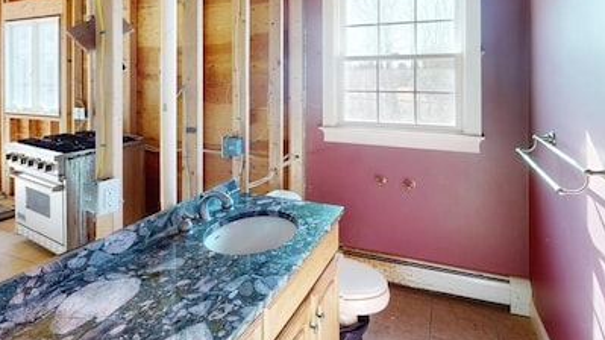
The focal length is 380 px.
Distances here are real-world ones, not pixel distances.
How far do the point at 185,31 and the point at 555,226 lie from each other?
1.96 m

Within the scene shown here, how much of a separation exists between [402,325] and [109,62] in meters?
2.07

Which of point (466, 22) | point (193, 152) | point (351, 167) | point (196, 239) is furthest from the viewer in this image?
point (351, 167)

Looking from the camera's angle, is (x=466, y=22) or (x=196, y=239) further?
(x=466, y=22)

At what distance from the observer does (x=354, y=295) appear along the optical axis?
6.22 feet

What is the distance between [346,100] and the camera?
9.04ft

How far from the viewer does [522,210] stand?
238 cm

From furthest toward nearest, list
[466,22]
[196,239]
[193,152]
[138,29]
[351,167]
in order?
[138,29] > [351,167] > [466,22] > [193,152] > [196,239]

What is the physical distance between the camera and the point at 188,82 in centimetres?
173

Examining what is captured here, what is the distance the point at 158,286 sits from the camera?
44.3 inches

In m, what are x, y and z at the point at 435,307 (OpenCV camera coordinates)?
(0.85, 0.85, 2.50)

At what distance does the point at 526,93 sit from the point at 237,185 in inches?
70.6

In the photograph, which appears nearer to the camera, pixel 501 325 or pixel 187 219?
pixel 187 219

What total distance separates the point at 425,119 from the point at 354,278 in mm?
1192

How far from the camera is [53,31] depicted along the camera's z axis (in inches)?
153

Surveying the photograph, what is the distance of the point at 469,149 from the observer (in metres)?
2.42

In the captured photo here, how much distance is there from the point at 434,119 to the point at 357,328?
4.55 feet

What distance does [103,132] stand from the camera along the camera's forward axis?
4.30 feet

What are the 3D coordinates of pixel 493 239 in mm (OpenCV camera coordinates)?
(1203, 421, 2444)

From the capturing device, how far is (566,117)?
5.33 ft

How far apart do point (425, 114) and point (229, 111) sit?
5.12 feet

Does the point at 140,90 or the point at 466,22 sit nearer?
the point at 466,22

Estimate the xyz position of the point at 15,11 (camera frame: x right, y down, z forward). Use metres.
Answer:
(-3.17, -1.76, 4.05)
